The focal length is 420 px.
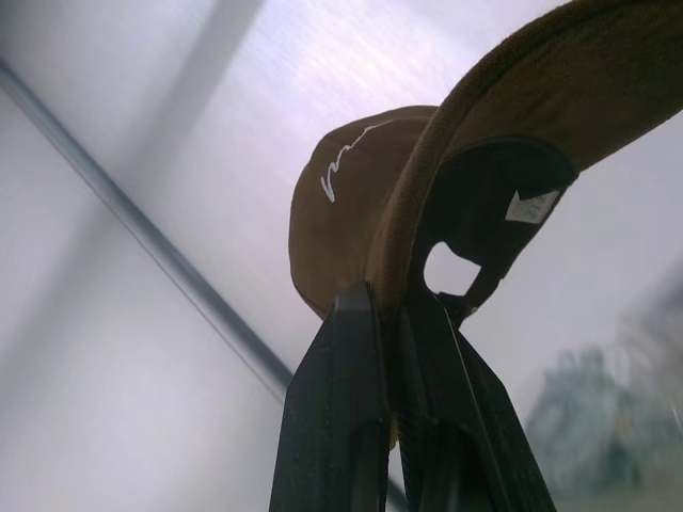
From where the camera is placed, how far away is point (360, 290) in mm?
86

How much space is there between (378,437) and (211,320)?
0.71 metres

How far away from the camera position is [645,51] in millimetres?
85

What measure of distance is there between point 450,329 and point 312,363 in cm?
2.6

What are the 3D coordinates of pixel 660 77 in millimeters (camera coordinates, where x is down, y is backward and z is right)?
(-42, -96, 73)

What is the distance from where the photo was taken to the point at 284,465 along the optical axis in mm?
61

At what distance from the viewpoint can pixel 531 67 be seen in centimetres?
7.8

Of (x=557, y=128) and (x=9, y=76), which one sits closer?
(x=557, y=128)

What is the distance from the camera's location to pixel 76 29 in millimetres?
833

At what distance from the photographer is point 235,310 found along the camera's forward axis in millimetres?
715

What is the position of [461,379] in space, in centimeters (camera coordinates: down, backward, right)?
(2.0, -6.7, 1.9)

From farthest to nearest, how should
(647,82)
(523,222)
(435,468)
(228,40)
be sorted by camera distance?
(228,40) → (523,222) → (647,82) → (435,468)

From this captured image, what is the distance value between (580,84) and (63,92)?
102.4cm

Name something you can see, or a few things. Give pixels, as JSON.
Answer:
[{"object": "cap", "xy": [352, 213]}]

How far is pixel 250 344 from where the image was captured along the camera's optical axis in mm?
702

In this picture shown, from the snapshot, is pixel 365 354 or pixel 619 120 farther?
pixel 619 120

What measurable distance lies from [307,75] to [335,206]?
55.2cm

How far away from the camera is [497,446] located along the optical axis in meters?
0.06
